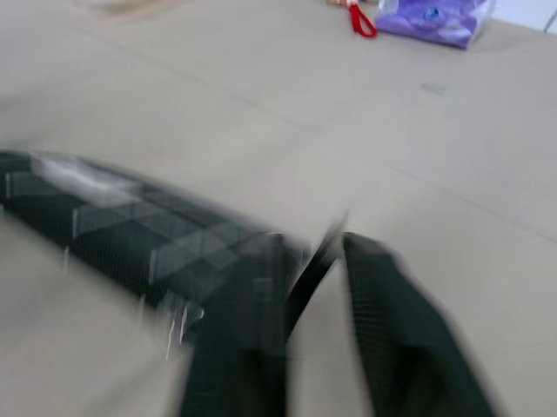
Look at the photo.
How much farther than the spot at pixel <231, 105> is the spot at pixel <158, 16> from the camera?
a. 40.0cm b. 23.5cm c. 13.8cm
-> c.
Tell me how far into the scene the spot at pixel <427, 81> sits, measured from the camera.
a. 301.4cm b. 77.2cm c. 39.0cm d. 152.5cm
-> c.
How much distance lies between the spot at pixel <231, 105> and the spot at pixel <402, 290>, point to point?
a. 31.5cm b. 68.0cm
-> a.
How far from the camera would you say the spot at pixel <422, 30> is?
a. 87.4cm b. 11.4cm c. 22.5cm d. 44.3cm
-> d.
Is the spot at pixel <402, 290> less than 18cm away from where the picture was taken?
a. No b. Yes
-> b.
